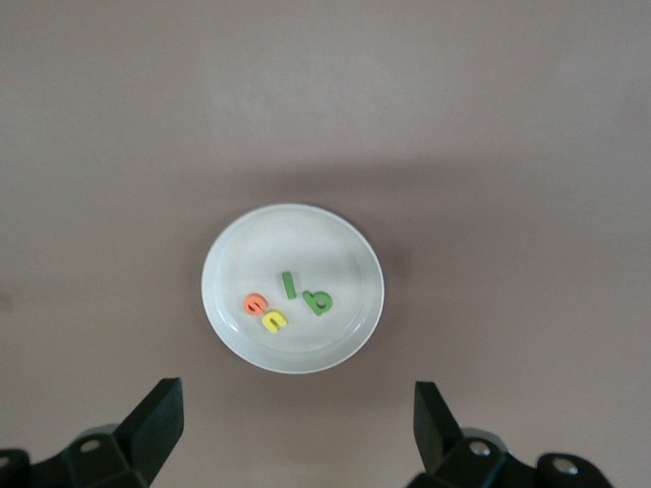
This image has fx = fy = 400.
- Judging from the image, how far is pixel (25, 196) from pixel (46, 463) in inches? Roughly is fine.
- 17 inches
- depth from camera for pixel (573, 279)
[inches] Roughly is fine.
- 17 inches
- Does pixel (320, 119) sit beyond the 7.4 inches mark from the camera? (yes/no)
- Yes
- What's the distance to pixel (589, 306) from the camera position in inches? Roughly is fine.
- 18 inches
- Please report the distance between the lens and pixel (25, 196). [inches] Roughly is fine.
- 17 inches
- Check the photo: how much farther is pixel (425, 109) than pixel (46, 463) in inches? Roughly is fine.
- 11 inches
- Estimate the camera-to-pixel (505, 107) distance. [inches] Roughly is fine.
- 16 inches
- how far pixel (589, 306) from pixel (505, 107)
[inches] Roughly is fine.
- 10 inches
